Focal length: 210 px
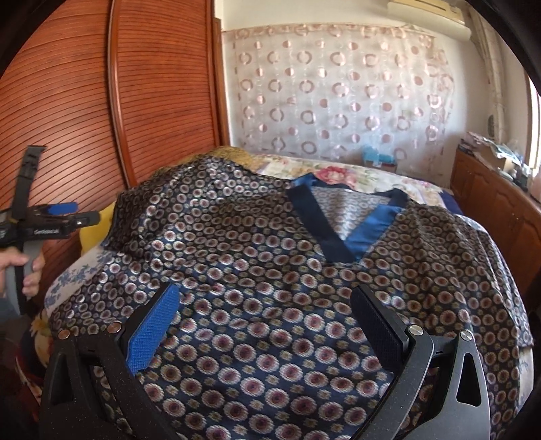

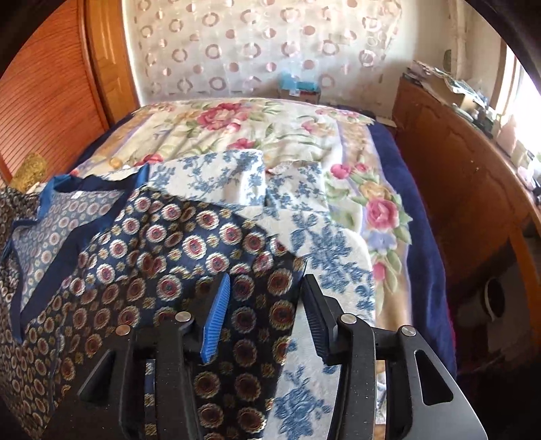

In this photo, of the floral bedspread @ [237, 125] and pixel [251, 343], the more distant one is the floral bedspread @ [237, 125].
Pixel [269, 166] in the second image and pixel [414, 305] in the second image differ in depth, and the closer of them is pixel [414, 305] in the second image.
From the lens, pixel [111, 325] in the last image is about 4 inches away.
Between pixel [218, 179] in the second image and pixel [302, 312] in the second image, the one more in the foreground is pixel [302, 312] in the second image.
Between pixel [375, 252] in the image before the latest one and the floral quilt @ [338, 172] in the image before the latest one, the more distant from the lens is the floral quilt @ [338, 172] in the image before the latest one.
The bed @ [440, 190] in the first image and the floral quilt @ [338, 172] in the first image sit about 29 inches from each other.
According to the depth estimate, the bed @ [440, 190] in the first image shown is 39 inches from the camera.
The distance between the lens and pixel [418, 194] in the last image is 22 inches.
